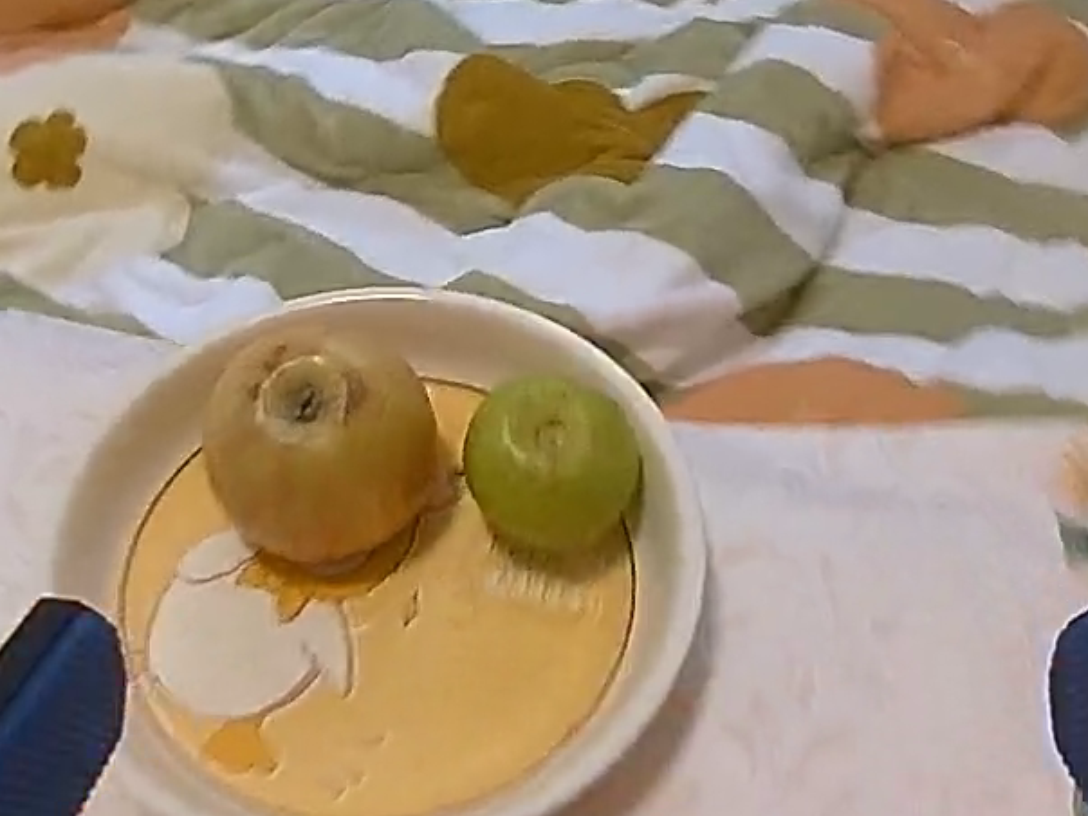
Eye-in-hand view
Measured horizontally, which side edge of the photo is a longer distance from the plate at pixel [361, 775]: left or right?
Right.

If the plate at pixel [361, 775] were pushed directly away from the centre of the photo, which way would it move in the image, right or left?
Left.

